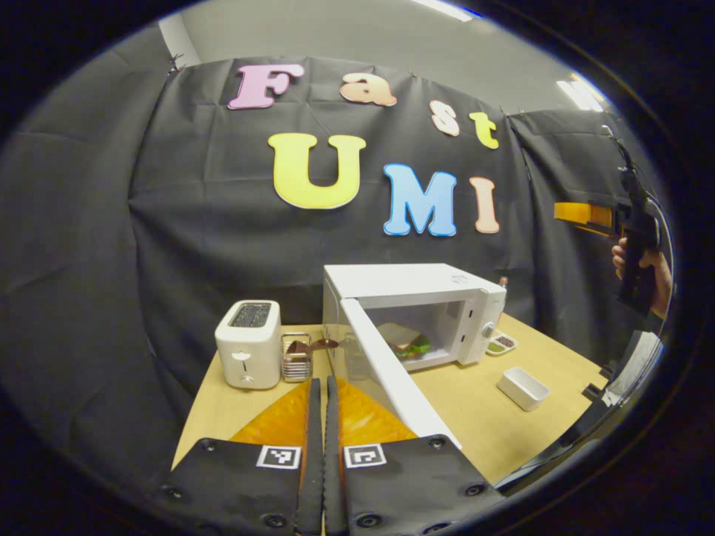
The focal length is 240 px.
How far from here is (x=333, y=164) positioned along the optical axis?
0.770 m

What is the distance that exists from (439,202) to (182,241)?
98.8 centimetres

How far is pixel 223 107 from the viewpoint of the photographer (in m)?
0.569

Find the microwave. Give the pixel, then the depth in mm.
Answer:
(439,298), 517 mm

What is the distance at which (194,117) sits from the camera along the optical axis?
1.748 feet

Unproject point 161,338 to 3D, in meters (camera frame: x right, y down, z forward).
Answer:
(-0.738, 0.310, 0.643)

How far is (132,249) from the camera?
0.511 meters

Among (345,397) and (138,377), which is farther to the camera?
(138,377)

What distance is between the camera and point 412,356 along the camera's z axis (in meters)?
0.600

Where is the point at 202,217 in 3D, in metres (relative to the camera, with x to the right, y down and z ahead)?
(-0.484, -0.188, 0.623)

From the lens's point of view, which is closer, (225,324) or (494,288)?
(225,324)

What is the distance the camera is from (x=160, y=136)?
0.489 meters

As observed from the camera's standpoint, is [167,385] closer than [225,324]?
No

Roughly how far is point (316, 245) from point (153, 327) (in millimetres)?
721

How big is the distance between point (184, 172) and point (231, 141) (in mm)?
200

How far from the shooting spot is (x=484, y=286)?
54.7cm

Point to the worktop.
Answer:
[491,424]

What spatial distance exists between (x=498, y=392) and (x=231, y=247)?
0.923 metres

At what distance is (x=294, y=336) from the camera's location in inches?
24.92
